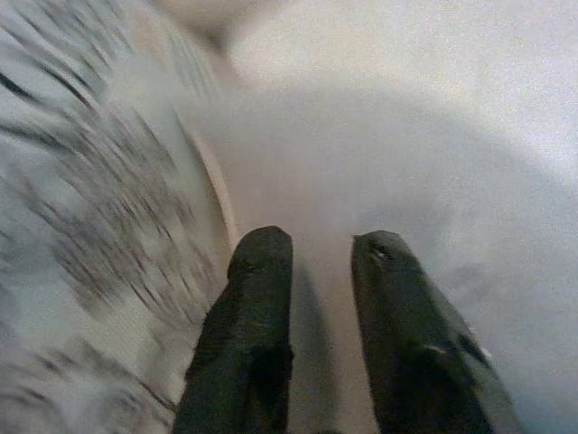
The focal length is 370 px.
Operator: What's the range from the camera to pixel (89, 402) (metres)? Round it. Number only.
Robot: 0.10
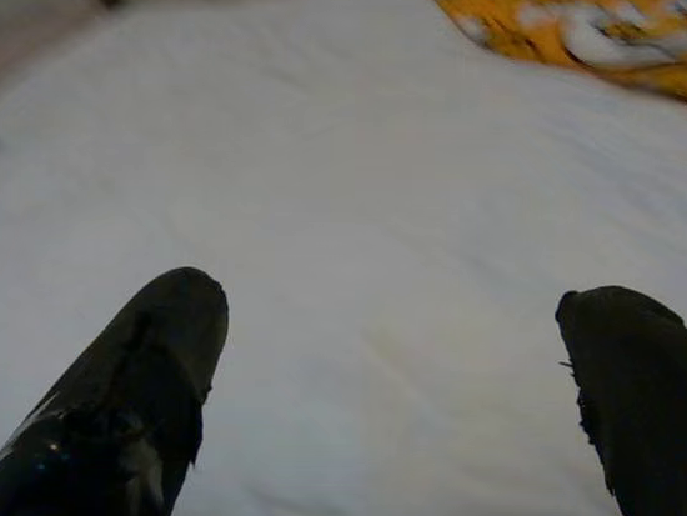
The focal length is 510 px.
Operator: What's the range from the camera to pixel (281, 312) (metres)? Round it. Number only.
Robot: 0.35
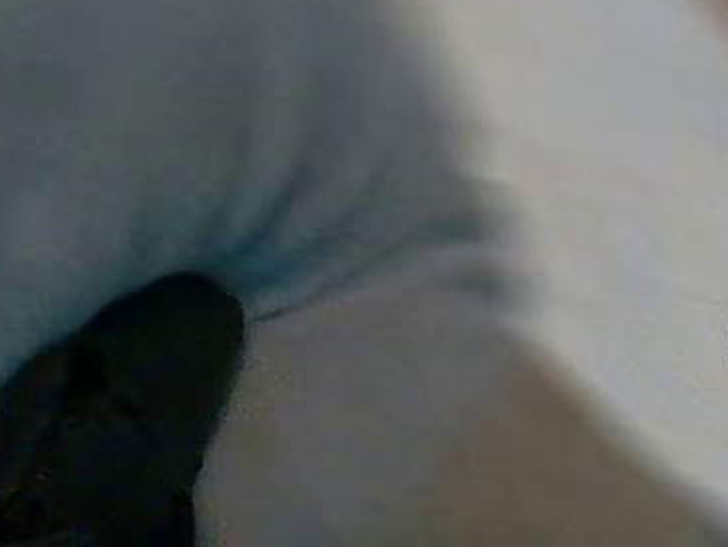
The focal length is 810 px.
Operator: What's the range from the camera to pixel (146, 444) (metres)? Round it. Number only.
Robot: 0.07
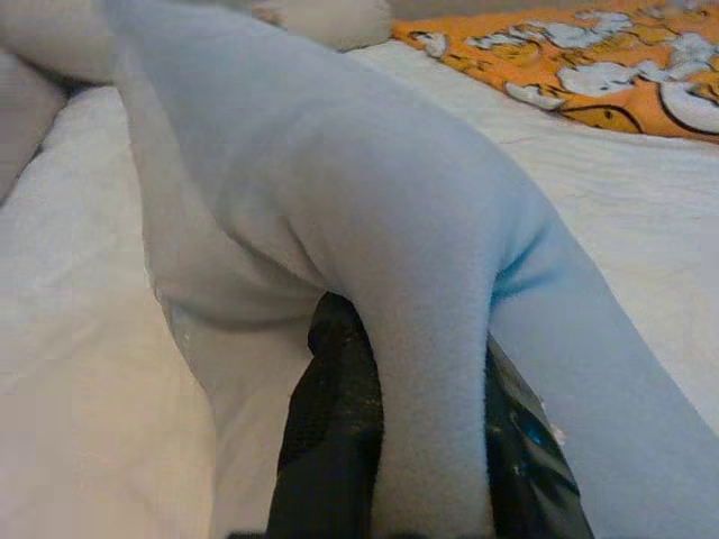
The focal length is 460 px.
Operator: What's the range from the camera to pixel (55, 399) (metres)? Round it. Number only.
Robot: 0.32
